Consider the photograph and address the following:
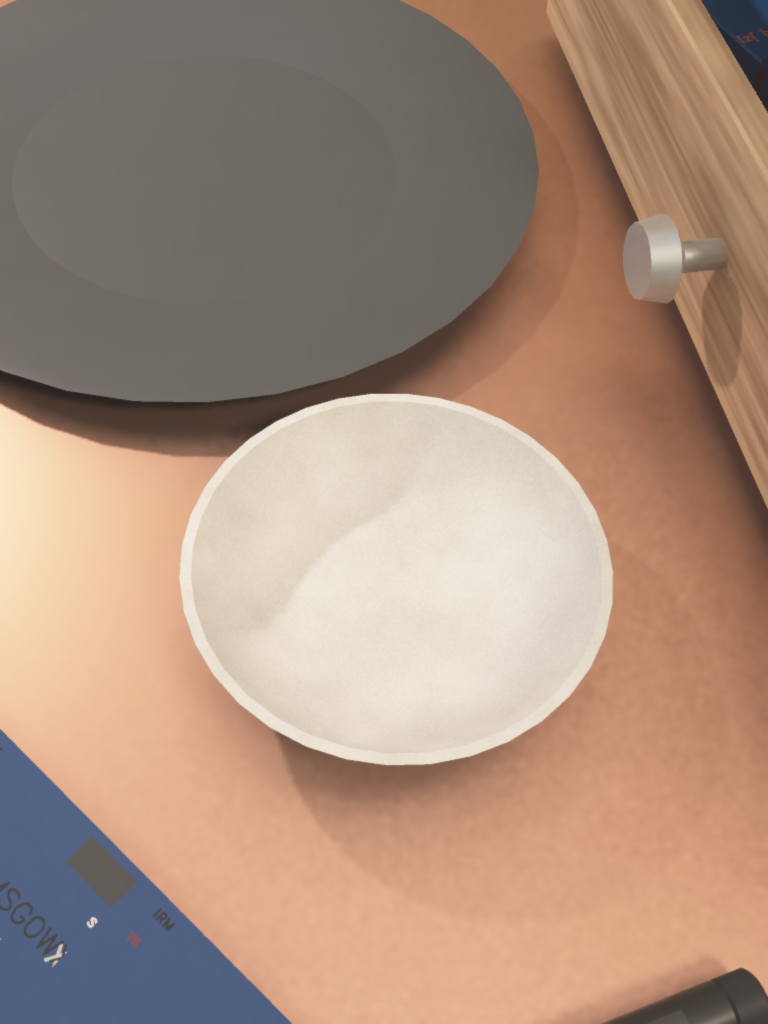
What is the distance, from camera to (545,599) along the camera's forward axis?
31.0 cm

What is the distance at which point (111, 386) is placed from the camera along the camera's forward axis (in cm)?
34.4

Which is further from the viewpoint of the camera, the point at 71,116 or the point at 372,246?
the point at 71,116

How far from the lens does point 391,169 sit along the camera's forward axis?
0.42 meters

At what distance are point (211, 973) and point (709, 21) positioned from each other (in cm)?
32.2

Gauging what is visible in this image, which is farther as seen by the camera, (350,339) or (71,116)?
(71,116)

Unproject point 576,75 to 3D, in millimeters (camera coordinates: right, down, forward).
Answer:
(81, -184, 454)

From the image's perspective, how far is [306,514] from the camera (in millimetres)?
328

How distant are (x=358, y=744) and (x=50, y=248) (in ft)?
0.75

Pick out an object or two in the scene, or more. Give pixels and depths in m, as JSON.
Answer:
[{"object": "plate", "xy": [244, 191], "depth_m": 0.415}]

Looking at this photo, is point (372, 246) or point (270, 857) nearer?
point (270, 857)

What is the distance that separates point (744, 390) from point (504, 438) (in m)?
0.08

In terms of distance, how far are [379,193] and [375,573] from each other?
171 mm

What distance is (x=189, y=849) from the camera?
0.28 meters

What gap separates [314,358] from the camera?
355 mm

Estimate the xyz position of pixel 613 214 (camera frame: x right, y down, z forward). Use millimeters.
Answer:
(90, -116, 421)

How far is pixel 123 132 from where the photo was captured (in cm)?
43.2

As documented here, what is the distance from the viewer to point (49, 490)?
0.34 meters
